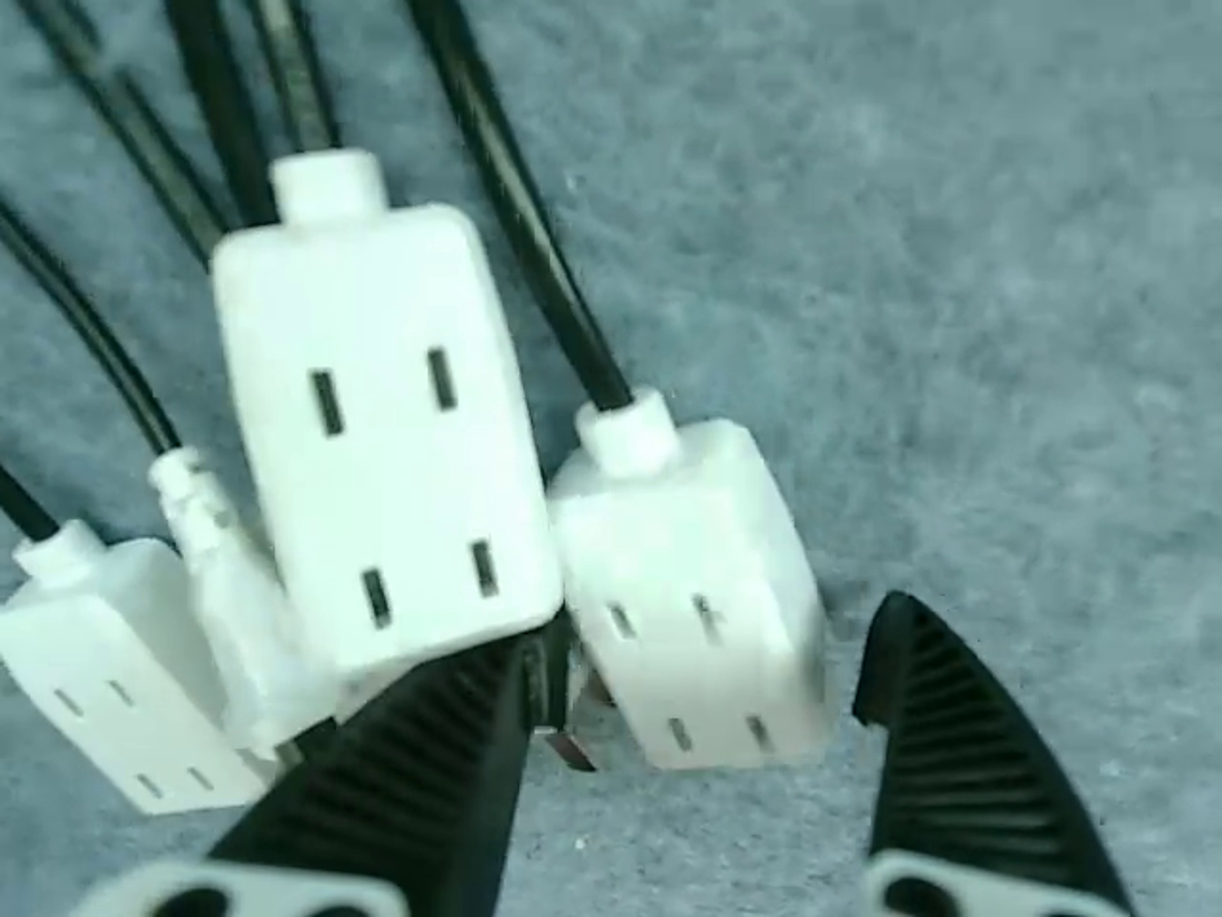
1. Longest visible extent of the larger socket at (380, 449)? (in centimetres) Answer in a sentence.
The real-world length of the larger socket at (380, 449) comes to approximately 5.8 centimetres.
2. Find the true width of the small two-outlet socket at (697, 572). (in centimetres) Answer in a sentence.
From the image, the width of the small two-outlet socket at (697, 572) is estimated at 3.4 centimetres.
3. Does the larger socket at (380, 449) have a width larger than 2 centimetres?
Yes
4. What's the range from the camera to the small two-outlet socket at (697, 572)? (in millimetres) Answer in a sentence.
The estimated depth of the small two-outlet socket at (697, 572) from the camera is 108 millimetres.
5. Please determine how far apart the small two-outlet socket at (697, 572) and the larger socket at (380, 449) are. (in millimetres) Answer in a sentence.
distance from the small two-outlet socket at (697, 572) to the larger socket at (380, 449) is roughly 41 millimetres
